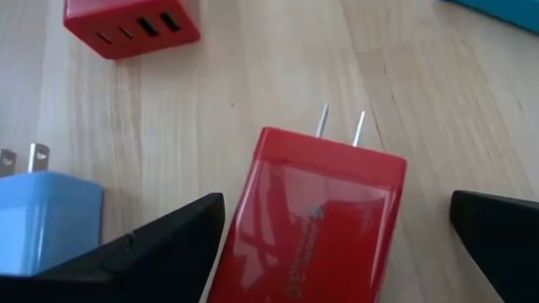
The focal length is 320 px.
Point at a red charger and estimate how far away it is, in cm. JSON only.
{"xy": [308, 244], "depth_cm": 8.7}
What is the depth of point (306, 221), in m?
0.089
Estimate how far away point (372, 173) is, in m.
0.091
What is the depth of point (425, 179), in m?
0.116
